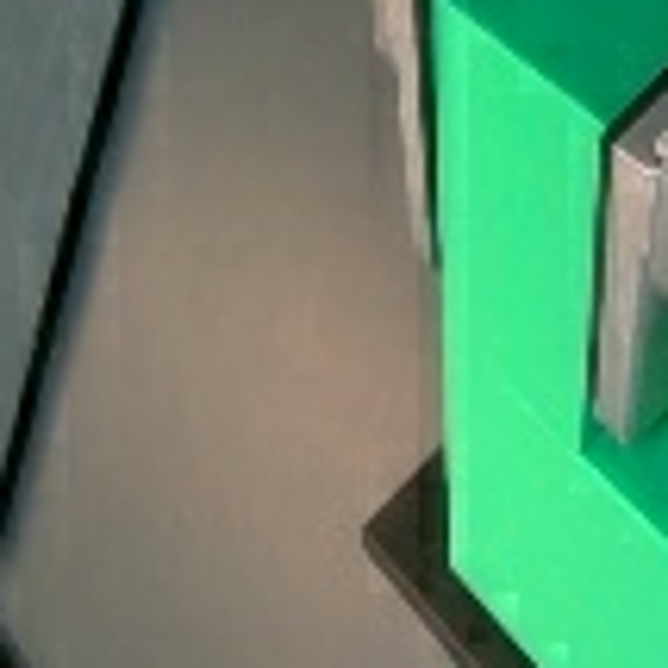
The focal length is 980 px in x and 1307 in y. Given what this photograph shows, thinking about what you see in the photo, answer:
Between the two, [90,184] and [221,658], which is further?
[90,184]

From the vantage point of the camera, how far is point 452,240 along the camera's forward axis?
145mm

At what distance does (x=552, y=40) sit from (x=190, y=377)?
0.196 m

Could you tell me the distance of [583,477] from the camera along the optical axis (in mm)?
142

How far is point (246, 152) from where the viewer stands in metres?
0.282

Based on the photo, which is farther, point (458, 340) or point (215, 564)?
point (215, 564)

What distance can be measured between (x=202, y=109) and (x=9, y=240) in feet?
0.243

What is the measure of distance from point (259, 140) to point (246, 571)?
91mm

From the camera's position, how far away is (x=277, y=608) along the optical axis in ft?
0.908

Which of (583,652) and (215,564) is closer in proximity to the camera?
(583,652)

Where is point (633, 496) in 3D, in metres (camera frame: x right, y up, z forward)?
(0.043, -0.017, 0.135)

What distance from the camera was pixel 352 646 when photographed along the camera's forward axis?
0.259 m

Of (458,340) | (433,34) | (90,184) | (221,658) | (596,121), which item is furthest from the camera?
(90,184)

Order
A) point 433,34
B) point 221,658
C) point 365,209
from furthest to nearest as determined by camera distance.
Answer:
point 221,658 → point 365,209 → point 433,34

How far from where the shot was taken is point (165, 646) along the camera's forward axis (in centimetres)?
30.9

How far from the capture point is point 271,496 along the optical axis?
278mm

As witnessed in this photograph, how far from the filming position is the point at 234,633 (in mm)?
288

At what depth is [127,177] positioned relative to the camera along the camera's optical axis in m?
0.315

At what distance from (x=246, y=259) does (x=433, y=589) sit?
0.109 metres

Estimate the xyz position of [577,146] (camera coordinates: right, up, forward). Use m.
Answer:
(0.029, 0.017, 0.114)

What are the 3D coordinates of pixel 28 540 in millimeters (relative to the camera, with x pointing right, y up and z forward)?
(-104, -54, 354)

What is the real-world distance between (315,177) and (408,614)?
9.0 cm

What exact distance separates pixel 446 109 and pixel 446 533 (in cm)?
9.0
